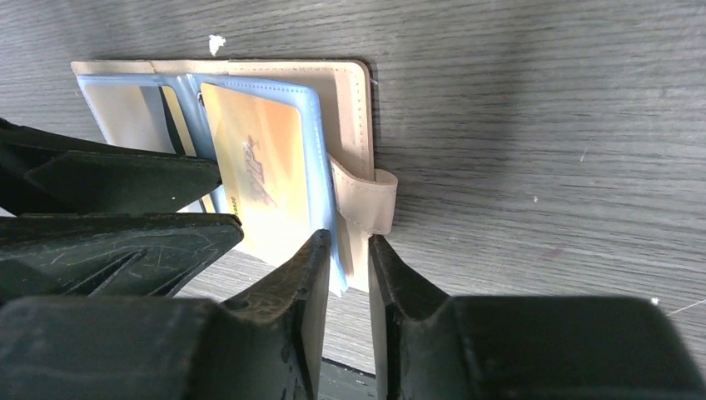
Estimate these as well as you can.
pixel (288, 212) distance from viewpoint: 6 in
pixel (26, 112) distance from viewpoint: 9 in
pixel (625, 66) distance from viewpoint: 4 in
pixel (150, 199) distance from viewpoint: 7 in
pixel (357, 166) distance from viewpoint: 5 in
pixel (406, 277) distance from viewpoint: 4 in
